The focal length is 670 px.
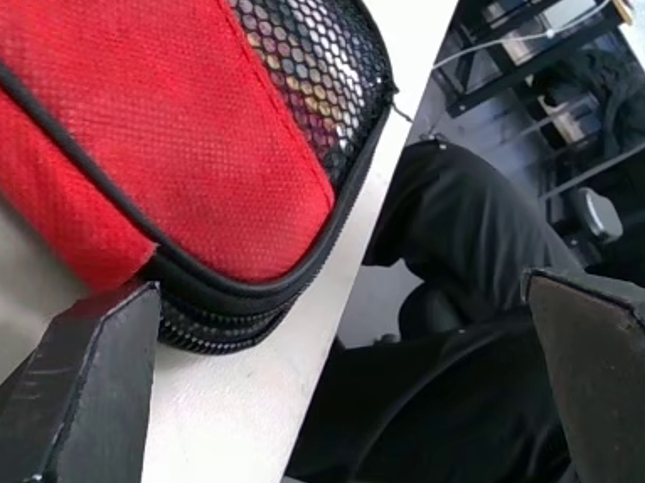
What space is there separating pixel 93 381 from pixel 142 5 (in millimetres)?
95

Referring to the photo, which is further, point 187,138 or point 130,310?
point 187,138

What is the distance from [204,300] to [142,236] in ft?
0.070

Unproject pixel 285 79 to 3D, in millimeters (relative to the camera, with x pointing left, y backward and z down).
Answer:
(10, -178, -43)

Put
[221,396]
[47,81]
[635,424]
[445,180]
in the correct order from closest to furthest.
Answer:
[635,424], [47,81], [221,396], [445,180]

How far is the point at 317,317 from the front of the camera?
0.617 ft

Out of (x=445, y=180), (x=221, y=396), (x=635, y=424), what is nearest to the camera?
(x=635, y=424)

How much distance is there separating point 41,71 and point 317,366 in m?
0.106

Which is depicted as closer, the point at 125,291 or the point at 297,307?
the point at 125,291

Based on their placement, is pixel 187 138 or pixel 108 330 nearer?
pixel 108 330

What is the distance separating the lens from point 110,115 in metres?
0.121

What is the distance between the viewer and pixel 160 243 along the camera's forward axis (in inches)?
4.67

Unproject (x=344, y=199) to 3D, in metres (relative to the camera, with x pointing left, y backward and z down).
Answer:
(-0.006, -0.180, -0.011)

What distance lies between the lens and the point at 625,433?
0.267ft

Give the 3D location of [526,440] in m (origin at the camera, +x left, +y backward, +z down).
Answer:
(-0.213, -0.718, 0.210)

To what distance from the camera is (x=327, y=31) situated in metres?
0.206

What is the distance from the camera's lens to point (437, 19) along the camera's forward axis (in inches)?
14.55

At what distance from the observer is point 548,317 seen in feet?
0.350

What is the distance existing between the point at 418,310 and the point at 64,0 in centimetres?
85.6

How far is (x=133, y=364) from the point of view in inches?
3.72

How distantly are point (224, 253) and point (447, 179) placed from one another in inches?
32.03

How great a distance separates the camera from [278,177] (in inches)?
6.21

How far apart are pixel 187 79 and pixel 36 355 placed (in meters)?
0.085
